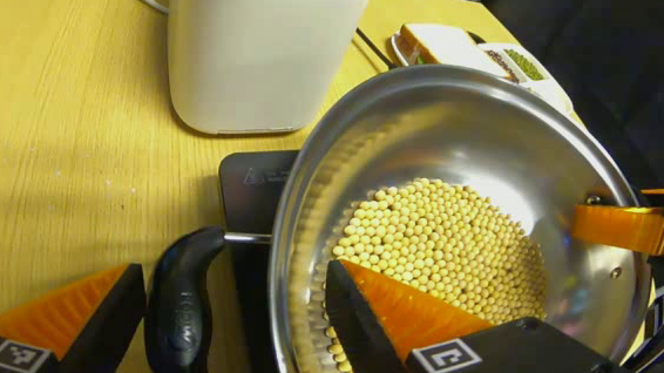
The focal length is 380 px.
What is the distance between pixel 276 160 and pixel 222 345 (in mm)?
143

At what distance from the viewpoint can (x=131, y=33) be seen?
0.320 meters

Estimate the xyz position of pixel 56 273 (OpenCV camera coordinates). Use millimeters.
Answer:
(-175, 81, 200)

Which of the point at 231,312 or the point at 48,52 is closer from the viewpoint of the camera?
the point at 231,312

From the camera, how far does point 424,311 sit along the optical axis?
0.397 ft

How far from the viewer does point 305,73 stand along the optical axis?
0.253 m

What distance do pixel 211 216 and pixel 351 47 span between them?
0.256 meters

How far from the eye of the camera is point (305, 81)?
262 mm

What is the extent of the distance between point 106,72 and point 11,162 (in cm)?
13.6

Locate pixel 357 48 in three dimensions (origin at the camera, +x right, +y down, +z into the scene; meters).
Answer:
(0.033, -0.169, 0.389)

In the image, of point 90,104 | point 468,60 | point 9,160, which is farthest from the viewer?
point 468,60

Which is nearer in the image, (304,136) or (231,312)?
(231,312)

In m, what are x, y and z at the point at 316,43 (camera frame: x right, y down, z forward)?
(-0.008, -0.104, 0.228)

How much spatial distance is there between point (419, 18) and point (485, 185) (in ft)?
1.100

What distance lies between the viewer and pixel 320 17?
0.206m

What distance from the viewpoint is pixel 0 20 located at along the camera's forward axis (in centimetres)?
25.7

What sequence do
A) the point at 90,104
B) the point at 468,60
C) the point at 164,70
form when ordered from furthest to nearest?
the point at 468,60, the point at 164,70, the point at 90,104

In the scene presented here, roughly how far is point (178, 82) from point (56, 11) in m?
0.242

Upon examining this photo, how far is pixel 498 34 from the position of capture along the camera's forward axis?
54.7 centimetres

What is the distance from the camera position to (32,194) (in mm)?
214

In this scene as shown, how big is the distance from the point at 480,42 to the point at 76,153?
52.2 cm

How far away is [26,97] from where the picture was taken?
0.791 feet
